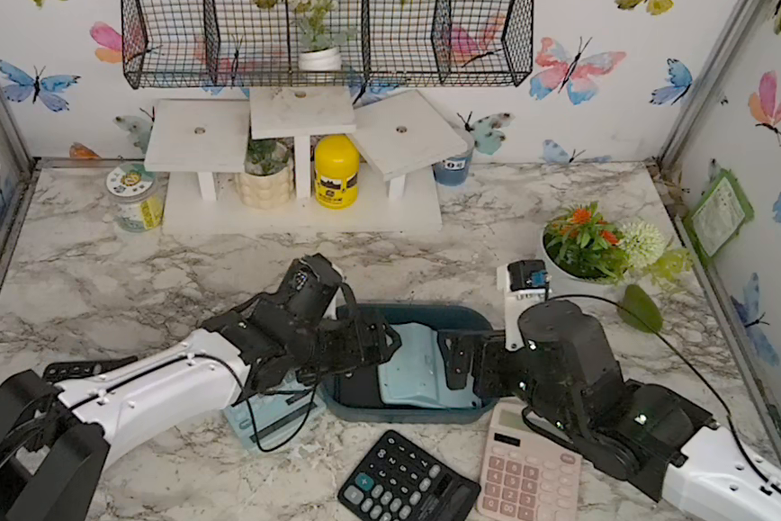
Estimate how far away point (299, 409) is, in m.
0.90
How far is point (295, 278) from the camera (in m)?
0.68
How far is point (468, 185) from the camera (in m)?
1.20
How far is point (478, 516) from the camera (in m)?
0.84
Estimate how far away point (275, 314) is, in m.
0.69
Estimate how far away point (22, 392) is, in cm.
47.9
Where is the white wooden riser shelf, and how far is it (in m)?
(325, 162), 1.087 m
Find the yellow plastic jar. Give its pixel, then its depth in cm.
(336, 156), 107.7 cm
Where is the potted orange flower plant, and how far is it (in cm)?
(631, 252), 91.9 cm
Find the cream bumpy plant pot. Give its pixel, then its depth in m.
(268, 173), 1.131 m
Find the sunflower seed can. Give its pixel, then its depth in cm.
(137, 193), 107.7 cm
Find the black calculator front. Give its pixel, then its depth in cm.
(411, 497), 83.6 cm
